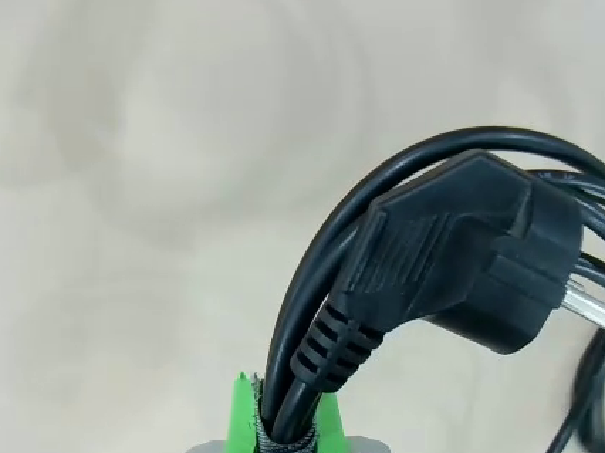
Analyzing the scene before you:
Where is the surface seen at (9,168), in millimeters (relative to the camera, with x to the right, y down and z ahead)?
(-170, -38, 266)

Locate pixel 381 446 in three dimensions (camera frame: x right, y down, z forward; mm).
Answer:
(19, 52, 113)

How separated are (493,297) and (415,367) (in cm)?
20.8

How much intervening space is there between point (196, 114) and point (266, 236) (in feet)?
0.252

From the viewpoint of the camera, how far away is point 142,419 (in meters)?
0.304

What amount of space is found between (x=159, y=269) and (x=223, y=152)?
0.075 meters

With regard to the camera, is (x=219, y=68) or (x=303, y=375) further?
(x=219, y=68)

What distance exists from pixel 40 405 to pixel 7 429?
40mm

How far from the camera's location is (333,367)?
114 millimetres

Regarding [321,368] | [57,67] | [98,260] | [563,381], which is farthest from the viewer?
[563,381]

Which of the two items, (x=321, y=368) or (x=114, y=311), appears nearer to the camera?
(x=321, y=368)

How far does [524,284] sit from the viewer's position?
0.358ft

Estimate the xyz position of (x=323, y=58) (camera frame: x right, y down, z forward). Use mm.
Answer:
(11, -89, 265)

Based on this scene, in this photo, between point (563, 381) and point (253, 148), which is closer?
point (253, 148)

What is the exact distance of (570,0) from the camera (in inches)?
10.32

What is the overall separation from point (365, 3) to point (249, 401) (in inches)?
8.51

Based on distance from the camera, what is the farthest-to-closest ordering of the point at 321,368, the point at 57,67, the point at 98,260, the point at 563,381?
the point at 563,381
the point at 98,260
the point at 57,67
the point at 321,368

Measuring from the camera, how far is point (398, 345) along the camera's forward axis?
30.1 centimetres

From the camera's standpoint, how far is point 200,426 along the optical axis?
30.6cm

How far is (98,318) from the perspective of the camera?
288mm

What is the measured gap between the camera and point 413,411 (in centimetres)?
31.1

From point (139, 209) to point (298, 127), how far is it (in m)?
0.098

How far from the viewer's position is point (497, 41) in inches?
10.49
